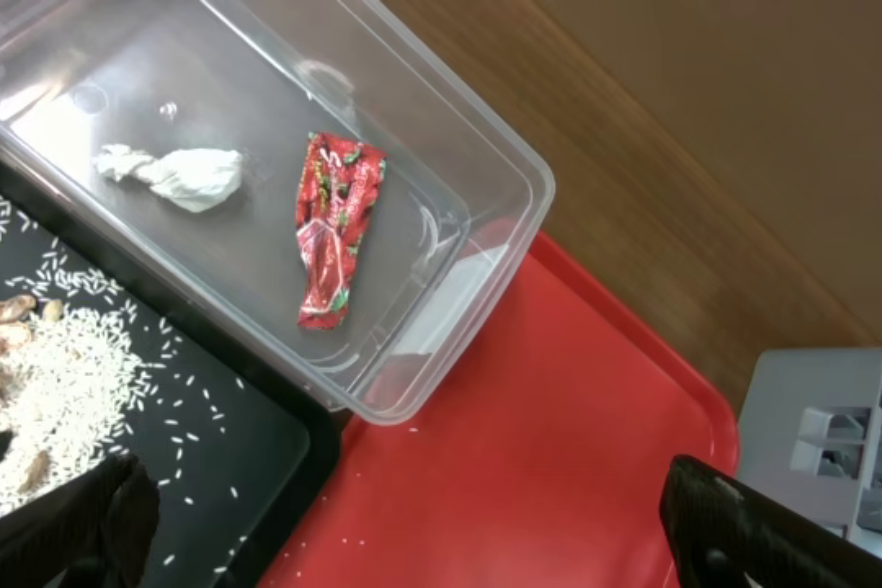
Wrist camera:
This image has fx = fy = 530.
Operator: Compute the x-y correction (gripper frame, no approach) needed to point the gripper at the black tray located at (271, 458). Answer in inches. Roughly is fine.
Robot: 3 in left, 6 in down
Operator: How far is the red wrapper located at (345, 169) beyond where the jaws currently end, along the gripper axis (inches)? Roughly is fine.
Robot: 12 in
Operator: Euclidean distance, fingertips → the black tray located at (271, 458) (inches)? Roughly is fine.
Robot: 10 in
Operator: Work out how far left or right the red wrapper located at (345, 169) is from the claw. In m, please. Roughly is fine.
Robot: 0.04 m left
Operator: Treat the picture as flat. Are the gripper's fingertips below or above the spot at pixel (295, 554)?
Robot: above
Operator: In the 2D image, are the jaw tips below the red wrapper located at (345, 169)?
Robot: yes
